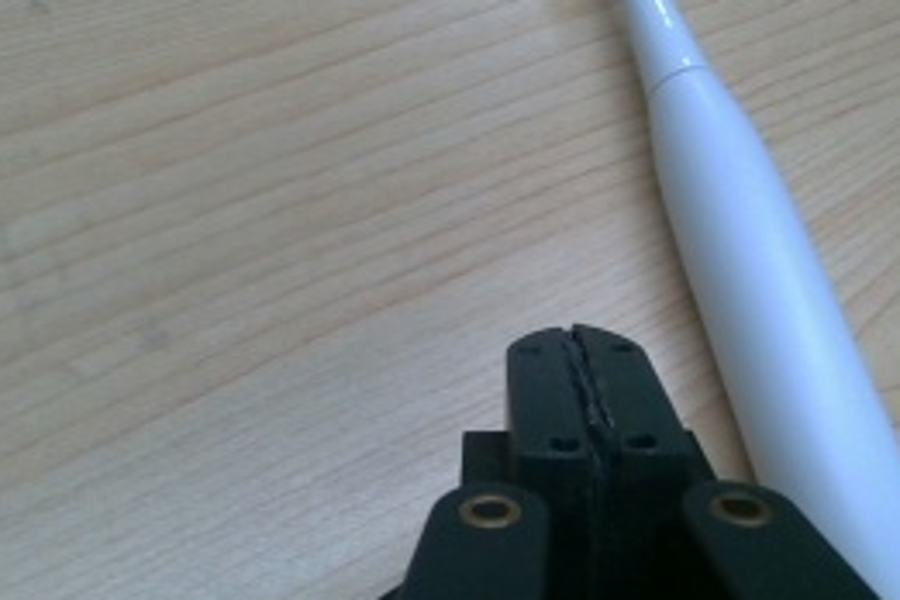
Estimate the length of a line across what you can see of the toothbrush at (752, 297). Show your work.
Actual size ≈ 2.4 cm
Edges: (702, 319), (823, 267)
Size in the image = √((823 − 702)² + (319 − 267)²) = 132 px
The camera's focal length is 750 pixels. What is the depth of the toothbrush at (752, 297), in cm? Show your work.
Distance = focal length × actual size / size in the image = 750 × 2.4 / 132 = 13.6 cm
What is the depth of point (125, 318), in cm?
14.8
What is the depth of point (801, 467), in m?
0.13
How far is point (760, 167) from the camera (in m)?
0.15
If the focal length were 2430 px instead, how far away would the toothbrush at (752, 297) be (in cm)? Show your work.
Distance = focal length × actual size / size in the image = 2430 × 2.4 / 132 = 44.2 cm
